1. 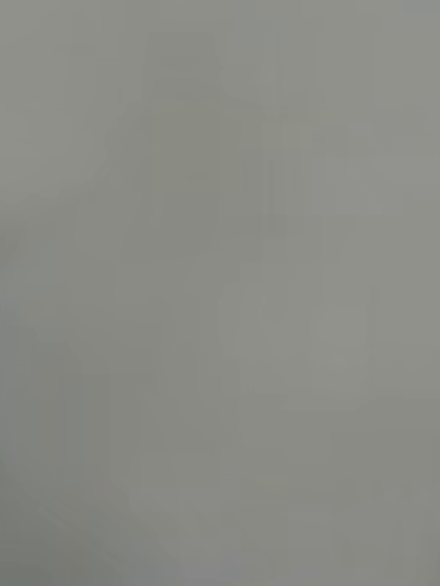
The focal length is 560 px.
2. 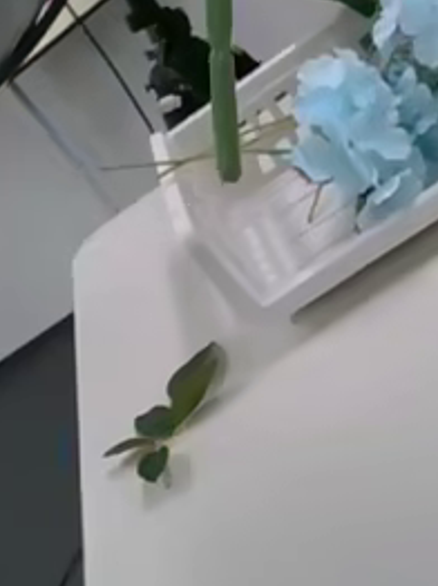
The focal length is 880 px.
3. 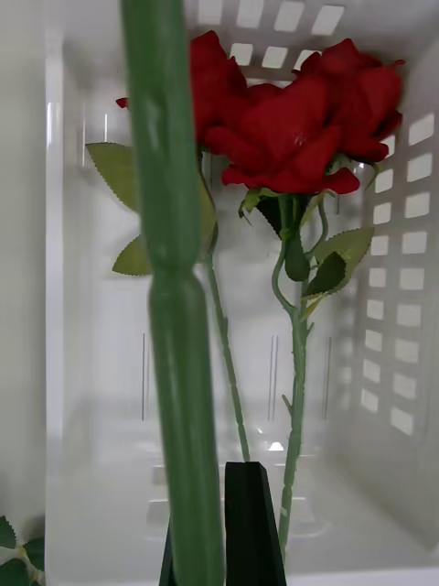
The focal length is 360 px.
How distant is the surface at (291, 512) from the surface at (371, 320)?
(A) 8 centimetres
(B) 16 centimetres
B
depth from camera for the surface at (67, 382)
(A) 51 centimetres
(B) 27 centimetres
B
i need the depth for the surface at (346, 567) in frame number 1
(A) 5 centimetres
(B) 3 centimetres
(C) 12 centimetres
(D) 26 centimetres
D
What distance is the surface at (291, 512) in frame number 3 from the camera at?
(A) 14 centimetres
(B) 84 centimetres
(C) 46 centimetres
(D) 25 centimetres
D
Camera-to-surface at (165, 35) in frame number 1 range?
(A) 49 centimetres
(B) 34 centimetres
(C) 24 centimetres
B
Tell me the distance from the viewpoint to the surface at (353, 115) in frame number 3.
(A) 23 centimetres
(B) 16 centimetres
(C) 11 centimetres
A
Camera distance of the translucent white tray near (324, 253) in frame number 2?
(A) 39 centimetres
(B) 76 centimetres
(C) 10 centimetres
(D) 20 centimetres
B
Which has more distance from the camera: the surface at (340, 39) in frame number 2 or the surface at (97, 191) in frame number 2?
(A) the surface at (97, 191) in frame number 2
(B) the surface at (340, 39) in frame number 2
A
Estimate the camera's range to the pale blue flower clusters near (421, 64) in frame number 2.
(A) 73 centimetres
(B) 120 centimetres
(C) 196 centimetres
A
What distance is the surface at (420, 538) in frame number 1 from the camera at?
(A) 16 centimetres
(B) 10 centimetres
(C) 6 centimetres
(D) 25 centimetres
D
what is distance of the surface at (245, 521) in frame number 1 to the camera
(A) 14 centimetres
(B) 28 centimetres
B
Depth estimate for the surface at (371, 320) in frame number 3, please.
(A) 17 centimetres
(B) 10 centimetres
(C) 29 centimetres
C
